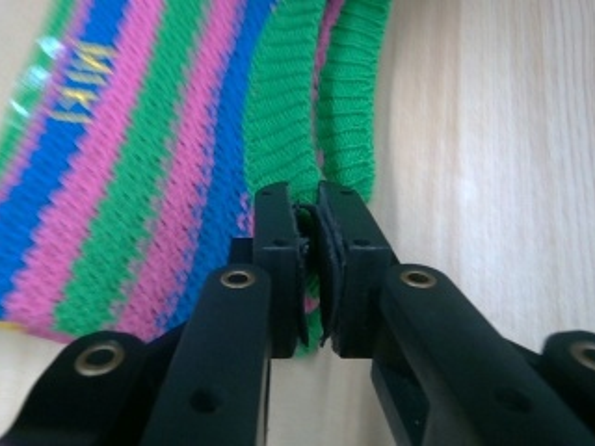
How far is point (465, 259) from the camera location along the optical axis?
12.4 cm

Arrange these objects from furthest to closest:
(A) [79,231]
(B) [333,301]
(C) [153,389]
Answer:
(A) [79,231] → (B) [333,301] → (C) [153,389]

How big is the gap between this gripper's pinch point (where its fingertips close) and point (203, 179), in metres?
0.030

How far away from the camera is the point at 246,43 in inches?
5.44

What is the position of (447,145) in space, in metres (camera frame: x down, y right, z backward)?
(-0.026, 0.050, -0.139)

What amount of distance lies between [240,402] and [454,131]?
0.121 meters

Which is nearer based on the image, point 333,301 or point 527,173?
point 333,301

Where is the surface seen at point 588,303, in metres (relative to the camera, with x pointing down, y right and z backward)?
(0.023, 0.081, -0.116)

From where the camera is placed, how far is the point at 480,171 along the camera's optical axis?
0.439 ft

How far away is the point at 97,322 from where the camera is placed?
102mm

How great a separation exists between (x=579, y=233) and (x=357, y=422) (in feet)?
0.280

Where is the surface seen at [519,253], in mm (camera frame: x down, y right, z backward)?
(9, 66, -123)

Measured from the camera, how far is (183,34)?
141 mm

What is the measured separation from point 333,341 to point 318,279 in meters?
0.016

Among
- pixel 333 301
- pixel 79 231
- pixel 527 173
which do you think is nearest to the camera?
pixel 333 301

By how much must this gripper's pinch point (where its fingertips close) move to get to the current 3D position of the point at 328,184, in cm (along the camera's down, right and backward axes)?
(-0.5, 0.9, 0.6)

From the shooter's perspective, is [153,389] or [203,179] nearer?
[153,389]

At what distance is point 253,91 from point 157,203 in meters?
0.045

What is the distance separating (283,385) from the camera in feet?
0.382

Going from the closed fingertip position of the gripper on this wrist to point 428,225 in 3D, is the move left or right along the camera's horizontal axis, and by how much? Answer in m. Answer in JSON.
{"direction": "right", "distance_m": 0.043}

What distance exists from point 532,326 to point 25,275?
14.3 cm

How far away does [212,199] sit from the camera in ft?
0.379

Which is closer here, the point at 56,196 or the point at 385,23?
the point at 56,196

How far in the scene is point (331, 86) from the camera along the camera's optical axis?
5.04 inches

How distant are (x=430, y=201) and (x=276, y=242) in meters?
0.070

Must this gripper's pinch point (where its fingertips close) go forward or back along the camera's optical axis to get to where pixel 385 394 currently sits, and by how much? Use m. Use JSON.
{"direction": "back", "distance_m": 0.031}

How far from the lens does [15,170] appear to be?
0.122 metres
